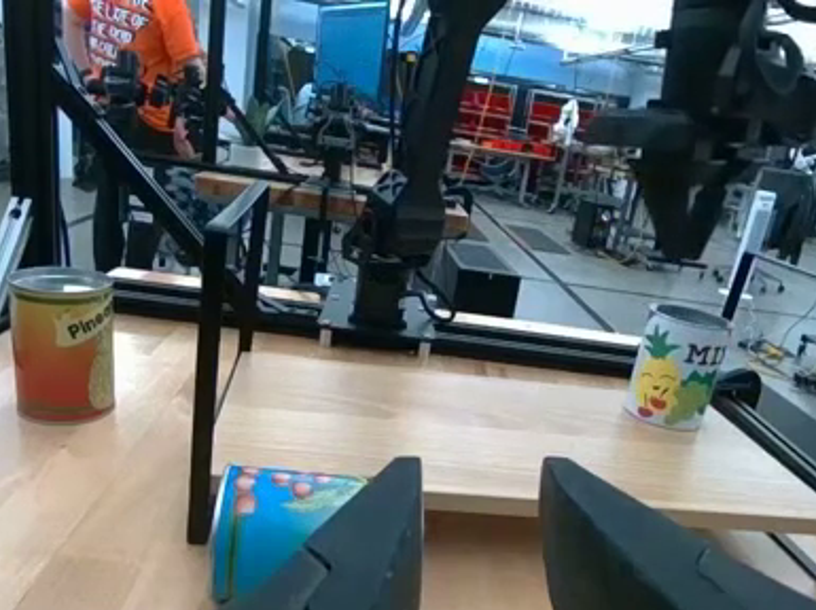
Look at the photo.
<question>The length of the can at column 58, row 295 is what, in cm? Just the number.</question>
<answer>11.0</answer>
